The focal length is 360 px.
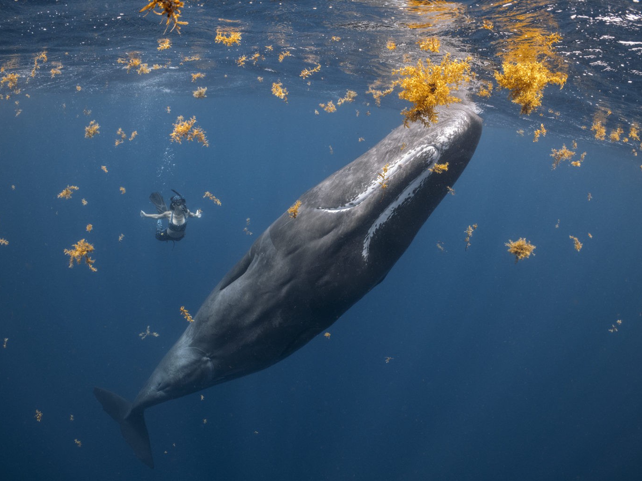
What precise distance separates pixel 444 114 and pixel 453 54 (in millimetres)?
9640

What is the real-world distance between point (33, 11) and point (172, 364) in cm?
1179

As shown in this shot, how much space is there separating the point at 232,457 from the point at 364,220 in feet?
66.1

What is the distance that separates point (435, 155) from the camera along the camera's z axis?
3.71 m

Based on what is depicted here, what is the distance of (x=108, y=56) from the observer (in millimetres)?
18488

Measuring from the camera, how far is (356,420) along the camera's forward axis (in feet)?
78.3

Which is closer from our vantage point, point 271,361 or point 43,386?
point 271,361

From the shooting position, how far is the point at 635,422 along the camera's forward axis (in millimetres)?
35572

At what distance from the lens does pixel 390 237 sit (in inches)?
157

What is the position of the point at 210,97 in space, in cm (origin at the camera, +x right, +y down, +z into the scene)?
(-1237, -1602, 4100)

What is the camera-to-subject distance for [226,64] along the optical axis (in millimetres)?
21486

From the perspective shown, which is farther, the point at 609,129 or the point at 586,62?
the point at 609,129

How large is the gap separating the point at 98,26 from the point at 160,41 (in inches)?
109

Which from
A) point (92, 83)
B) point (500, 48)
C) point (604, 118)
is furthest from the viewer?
point (92, 83)

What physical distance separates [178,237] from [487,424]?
28.2 m

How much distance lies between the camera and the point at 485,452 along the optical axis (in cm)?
2765

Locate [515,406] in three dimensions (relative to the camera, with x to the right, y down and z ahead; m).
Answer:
(20.84, 17.75, 38.52)

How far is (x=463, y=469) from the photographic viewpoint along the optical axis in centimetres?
2491

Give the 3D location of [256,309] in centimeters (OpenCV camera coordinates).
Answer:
(-86, 92, 492)

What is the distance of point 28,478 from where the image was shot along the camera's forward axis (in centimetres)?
1940

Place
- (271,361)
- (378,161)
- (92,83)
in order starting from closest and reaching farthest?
(378,161)
(271,361)
(92,83)

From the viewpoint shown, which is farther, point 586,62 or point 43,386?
point 43,386

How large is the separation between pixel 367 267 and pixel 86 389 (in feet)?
80.6
